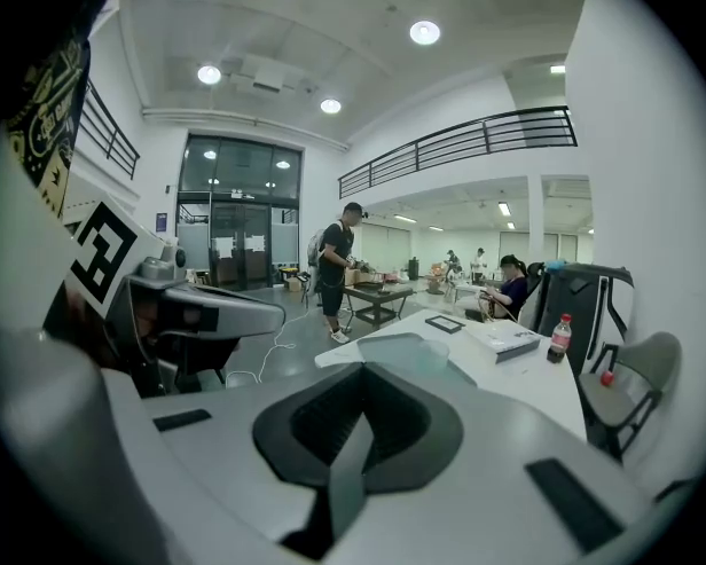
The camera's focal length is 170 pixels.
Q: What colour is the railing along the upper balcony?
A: The railing is black.
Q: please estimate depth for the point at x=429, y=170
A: ~2.92 m
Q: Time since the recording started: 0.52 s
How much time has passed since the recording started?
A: 0.52 s have passed since the recording started.
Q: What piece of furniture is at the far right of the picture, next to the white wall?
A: It is a chair.
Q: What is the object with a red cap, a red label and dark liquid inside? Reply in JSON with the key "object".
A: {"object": "bottle"}
